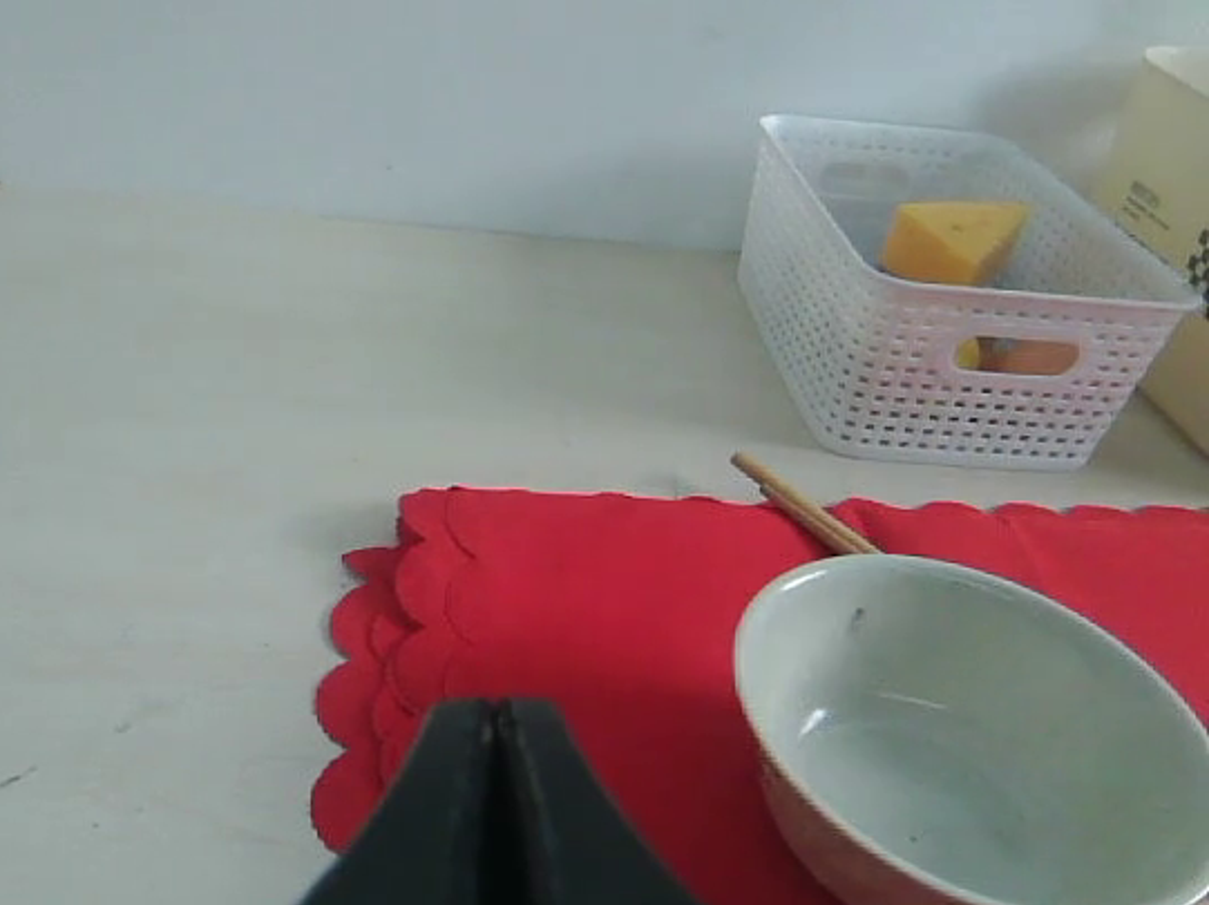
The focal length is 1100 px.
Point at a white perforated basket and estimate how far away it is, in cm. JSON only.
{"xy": [863, 340], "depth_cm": 46.5}
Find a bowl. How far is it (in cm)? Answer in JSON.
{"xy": [988, 776], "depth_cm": 34.4}
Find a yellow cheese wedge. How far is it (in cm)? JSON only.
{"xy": [957, 244], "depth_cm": 51.0}
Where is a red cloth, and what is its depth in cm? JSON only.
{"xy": [595, 604], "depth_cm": 38.9}
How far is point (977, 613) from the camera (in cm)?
34.4
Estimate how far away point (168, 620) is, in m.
0.372
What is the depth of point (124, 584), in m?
0.384
